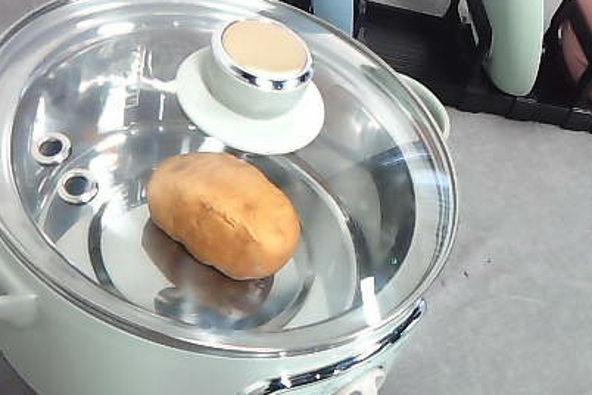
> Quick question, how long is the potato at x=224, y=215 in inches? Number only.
3.6
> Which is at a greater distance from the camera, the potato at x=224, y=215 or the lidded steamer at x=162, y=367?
potato
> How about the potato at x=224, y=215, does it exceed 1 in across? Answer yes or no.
yes
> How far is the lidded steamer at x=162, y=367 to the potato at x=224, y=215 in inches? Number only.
4.2
